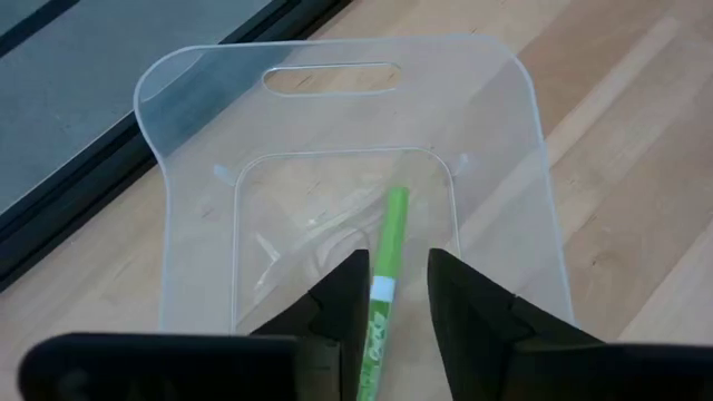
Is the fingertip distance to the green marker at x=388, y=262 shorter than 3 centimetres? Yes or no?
No.
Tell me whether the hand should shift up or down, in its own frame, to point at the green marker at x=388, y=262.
Down.
